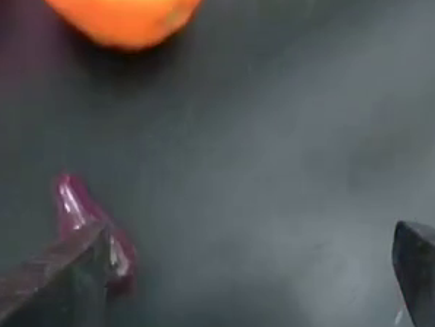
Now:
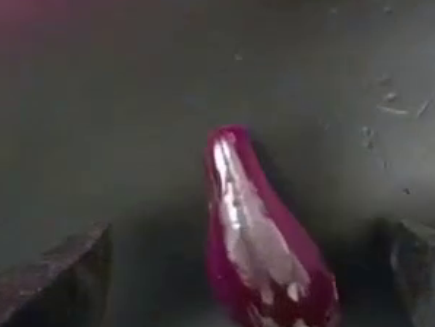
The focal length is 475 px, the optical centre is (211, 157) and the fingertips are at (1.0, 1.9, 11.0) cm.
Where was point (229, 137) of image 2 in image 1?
[64, 182]
